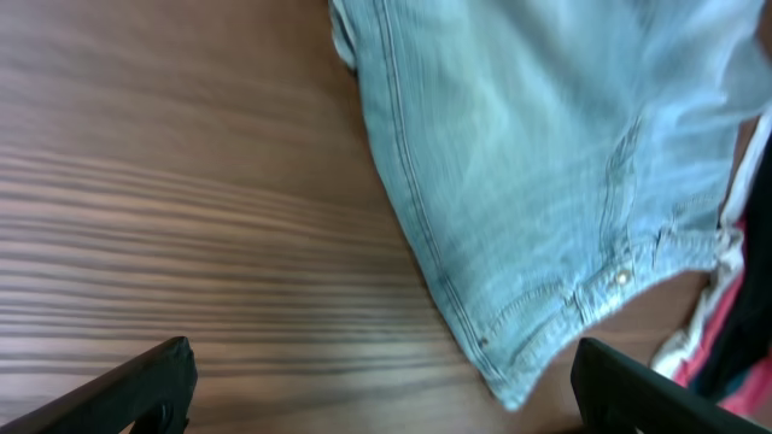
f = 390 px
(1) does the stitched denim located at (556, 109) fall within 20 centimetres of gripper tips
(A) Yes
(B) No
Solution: (B)
